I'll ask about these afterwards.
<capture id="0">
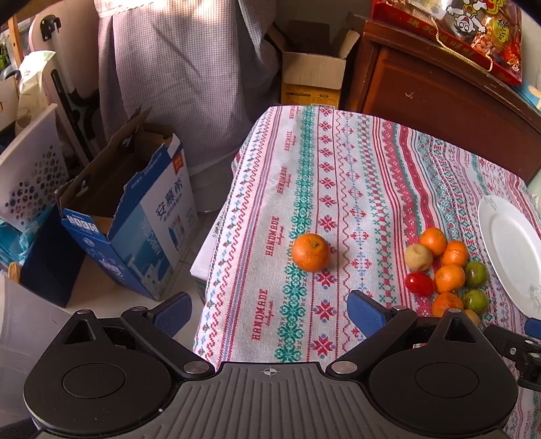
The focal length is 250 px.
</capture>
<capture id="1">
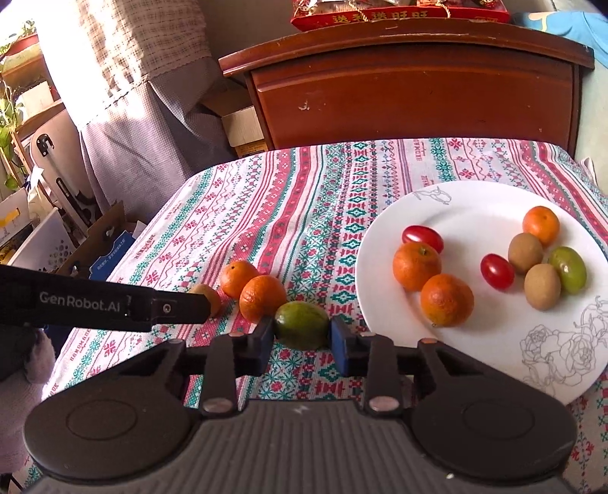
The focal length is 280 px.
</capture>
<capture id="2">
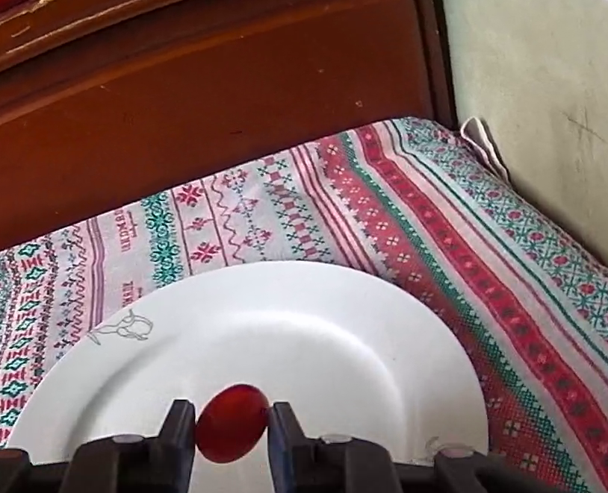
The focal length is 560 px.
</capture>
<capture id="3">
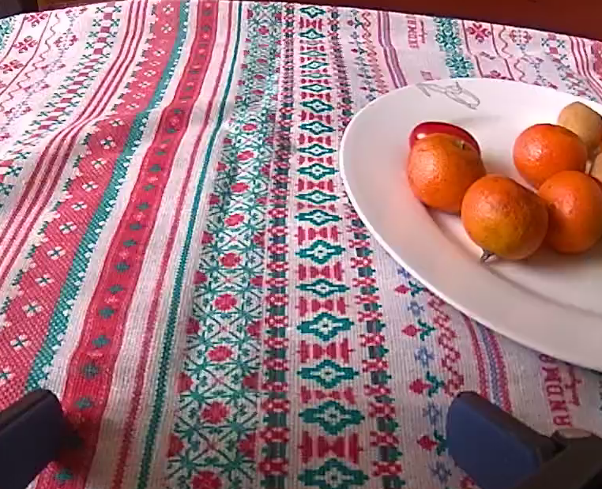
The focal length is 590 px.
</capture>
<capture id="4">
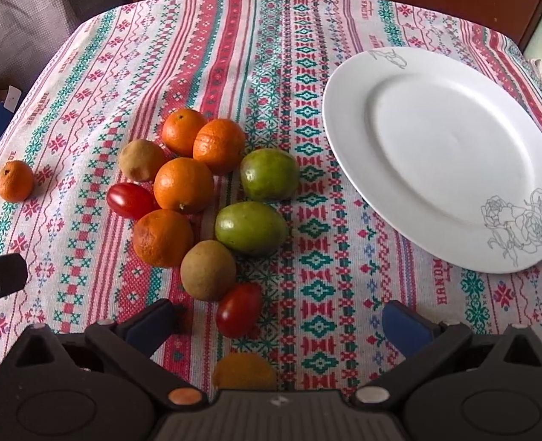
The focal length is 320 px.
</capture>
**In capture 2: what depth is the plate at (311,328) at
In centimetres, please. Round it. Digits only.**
25

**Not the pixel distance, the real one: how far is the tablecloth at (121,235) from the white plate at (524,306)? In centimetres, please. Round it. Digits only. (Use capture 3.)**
14

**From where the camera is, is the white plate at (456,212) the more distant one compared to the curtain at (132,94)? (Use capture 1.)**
No

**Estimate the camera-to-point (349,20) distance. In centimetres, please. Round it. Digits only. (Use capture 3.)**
37

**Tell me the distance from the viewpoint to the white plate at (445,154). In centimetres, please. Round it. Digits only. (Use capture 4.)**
19

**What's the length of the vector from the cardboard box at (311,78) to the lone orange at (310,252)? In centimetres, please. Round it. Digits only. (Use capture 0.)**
41

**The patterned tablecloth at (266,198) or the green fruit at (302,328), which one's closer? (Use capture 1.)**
green fruit

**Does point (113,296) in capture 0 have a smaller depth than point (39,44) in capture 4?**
No

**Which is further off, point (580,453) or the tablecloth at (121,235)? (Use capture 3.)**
tablecloth at (121,235)

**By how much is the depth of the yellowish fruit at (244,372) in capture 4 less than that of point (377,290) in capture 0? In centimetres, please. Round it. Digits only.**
8

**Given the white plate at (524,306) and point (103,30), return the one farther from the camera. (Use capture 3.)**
point (103,30)

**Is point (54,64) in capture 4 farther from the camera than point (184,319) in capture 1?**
Yes

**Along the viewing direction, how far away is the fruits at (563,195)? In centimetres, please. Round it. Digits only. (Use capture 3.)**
20

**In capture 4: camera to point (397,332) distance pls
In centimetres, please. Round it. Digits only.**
11

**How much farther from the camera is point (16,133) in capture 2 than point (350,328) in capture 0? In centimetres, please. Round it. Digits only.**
15

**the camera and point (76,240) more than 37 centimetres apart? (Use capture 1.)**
Yes

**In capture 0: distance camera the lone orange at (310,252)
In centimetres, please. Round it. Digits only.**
19

